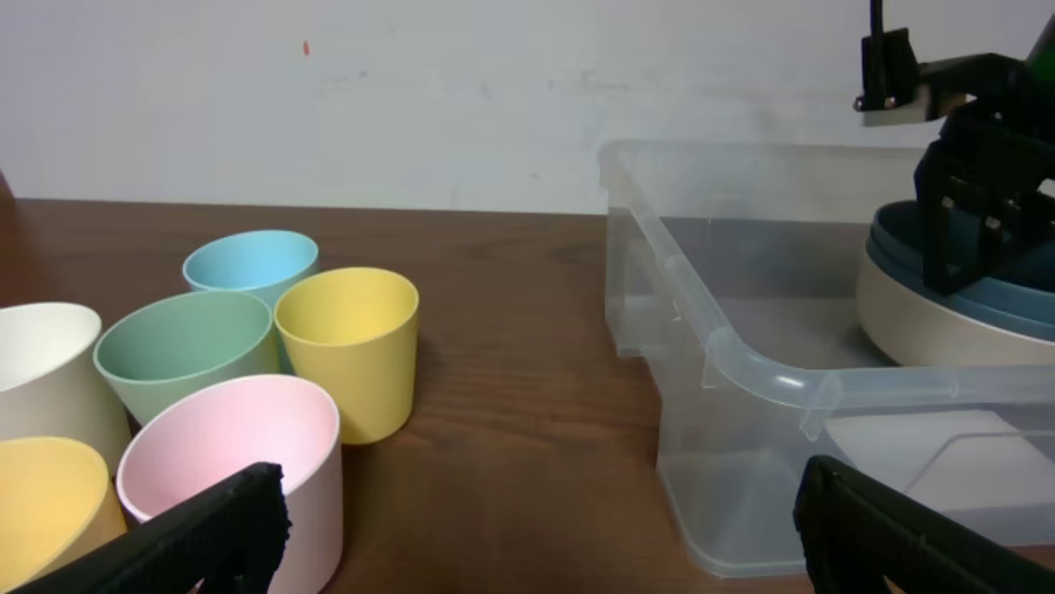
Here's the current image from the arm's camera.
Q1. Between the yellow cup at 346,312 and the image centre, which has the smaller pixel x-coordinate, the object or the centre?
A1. the object

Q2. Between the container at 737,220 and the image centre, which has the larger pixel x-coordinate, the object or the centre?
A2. the object

